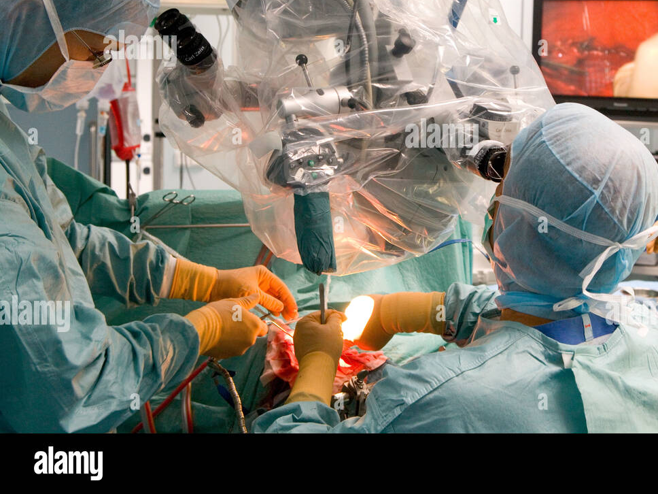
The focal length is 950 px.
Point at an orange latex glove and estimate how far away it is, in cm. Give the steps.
Location: (232, 286)
Opposite edges: (174, 276), (293, 297)
Size in pixels = sqrt((293 - 174)^2 + (297 - 276)^2) = 121 px
True size: about 19.3 cm
Distance from the camera = focal length * true size / size in pixels = 950 * 19.3 / 121 = 151.5 cm
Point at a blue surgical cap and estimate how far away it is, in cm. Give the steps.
Location: (577, 197)
Opposite edges: (524, 311), (609, 120)
Size in pixels = sqrt((609 - 524)^2 + (311 - 120)^2) = 209 px
True size: about 24.5 cm
Distance from the camera = focal length * true size / size in pixels = 950 * 24.5 / 209 = 111.4 cm
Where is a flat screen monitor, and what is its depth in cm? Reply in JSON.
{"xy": [629, 50], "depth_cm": 310.0}
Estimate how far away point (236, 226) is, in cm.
171.2
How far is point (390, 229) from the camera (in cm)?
120.1
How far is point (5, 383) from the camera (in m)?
1.07
